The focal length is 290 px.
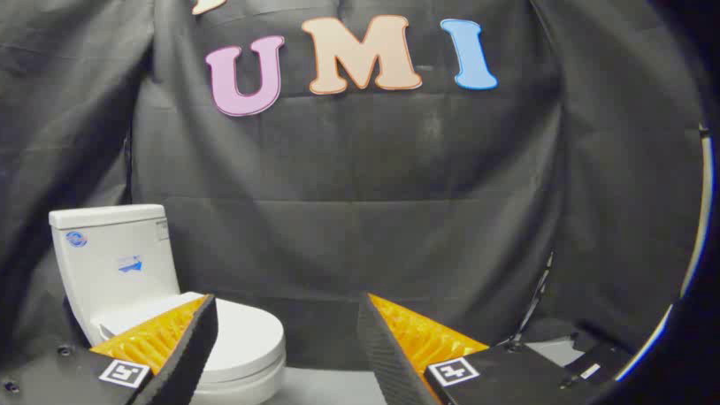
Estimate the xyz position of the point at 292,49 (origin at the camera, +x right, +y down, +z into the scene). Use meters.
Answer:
(-0.187, -0.547, 0.770)

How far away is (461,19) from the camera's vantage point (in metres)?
0.751

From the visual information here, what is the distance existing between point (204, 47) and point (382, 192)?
2.803 feet

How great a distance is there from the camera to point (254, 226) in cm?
85.9

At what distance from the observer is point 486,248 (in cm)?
84.1

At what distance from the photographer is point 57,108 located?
0.462 m

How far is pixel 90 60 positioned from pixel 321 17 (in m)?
0.825

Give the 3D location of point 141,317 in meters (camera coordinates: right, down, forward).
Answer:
(-0.514, 0.346, 0.509)

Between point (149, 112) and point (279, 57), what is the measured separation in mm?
534

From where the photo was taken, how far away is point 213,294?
0.879 meters

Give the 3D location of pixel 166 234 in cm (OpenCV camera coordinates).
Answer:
(-54.4, 11.6, 69.2)

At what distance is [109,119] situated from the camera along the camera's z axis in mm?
676

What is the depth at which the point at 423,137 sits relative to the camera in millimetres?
812

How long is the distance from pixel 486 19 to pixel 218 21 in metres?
0.967

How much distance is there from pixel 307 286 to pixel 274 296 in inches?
4.77

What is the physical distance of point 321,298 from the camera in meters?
0.875

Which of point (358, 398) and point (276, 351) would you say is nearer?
point (276, 351)

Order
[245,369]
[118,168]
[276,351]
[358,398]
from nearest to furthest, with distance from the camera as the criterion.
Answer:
[245,369] < [276,351] < [358,398] < [118,168]

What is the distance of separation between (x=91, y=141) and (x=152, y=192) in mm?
317

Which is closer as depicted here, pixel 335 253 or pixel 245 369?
pixel 245 369

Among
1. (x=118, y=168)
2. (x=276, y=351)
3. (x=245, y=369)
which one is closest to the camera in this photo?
(x=245, y=369)

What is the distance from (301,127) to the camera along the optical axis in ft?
2.681

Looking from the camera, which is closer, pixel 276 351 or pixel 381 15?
pixel 276 351
